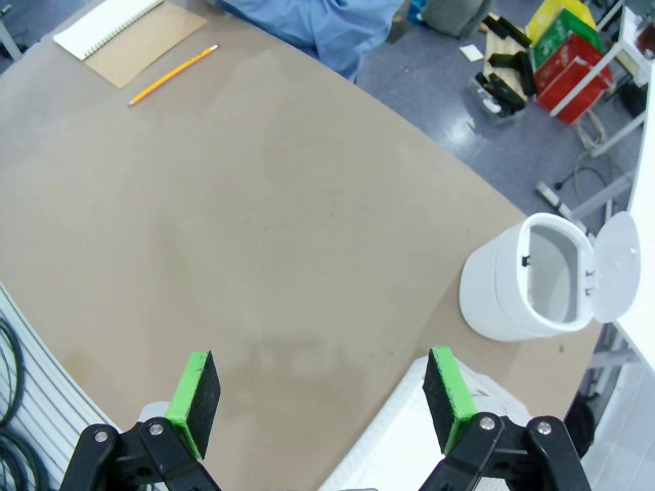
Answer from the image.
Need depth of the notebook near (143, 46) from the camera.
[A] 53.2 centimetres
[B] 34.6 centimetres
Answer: A
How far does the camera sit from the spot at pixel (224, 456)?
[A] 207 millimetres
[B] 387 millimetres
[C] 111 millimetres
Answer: B
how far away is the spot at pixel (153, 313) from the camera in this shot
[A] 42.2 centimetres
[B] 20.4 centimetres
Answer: A
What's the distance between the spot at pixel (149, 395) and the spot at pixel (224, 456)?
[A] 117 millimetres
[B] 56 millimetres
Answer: A
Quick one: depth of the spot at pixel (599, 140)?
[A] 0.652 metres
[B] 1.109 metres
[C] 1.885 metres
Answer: C
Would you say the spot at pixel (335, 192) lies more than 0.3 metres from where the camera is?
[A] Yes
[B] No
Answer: A
